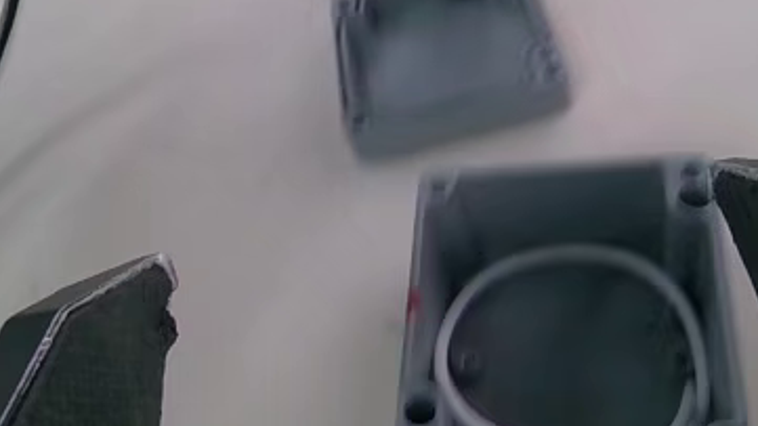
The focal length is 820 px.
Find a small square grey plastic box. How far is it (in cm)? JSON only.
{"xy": [576, 361], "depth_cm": 19.1}
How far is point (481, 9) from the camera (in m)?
0.286
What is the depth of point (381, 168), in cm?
26.0
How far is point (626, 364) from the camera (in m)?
0.188
